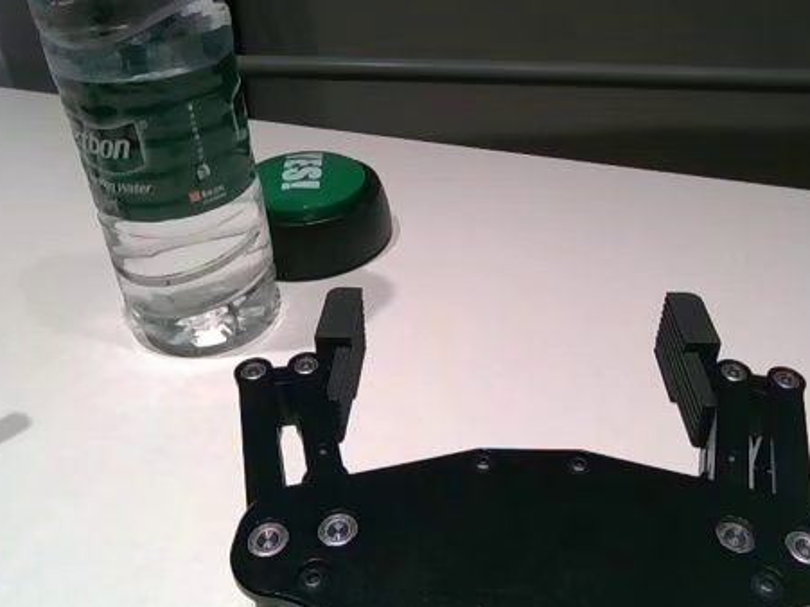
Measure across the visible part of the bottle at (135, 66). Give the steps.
Actual size ≈ 5.9 cm
Endpoints: (57, 83), (232, 46)
Apparent size = √((232 − 57)² + (83 − 46)²) = 179 px
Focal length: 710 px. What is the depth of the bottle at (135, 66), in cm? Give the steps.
Distance from the camera = focal length × actual size / apparent size = 710 × 5.9 / 179 = 23.4 cm
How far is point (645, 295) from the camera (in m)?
0.331
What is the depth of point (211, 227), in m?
0.269
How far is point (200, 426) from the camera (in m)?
0.262
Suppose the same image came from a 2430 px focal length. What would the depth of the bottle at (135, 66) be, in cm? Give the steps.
Distance from the camera = focal length × actual size / apparent size = 2430 × 5.9 / 179 = 80.1 cm
